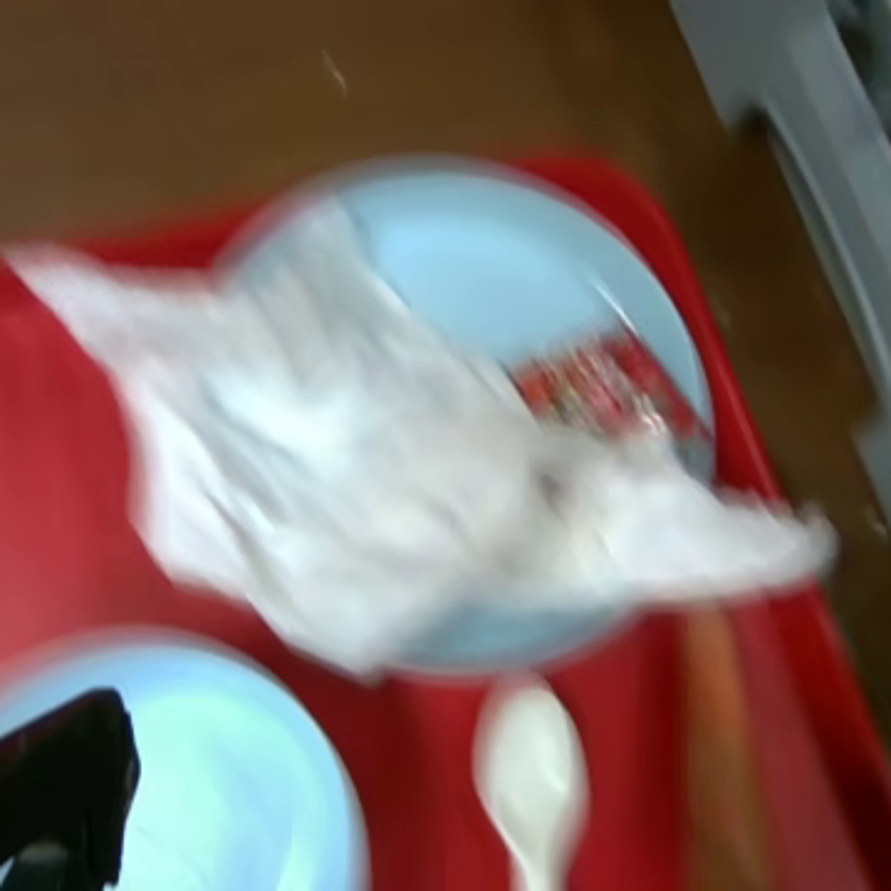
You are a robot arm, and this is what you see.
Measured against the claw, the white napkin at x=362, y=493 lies left.
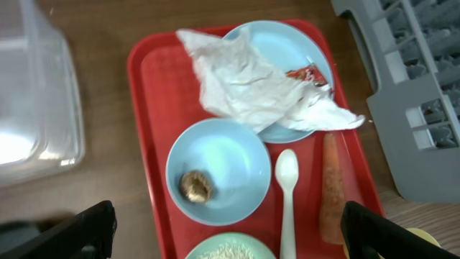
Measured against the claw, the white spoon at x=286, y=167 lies right.
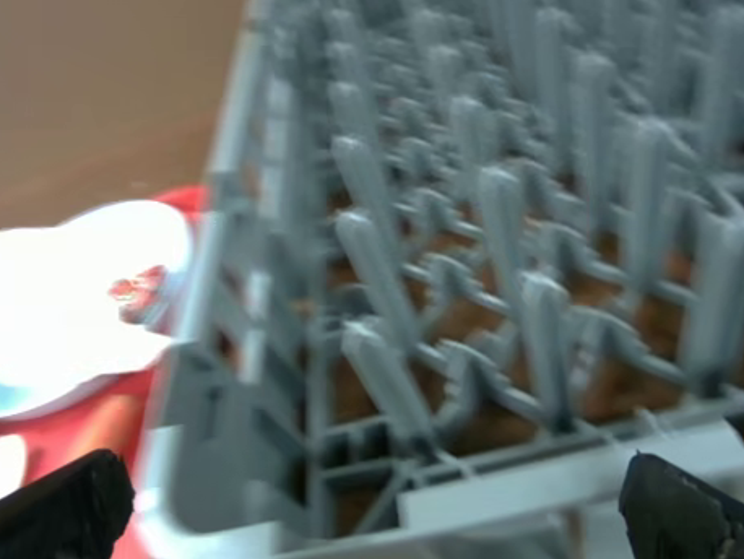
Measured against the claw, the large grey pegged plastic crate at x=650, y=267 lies right.
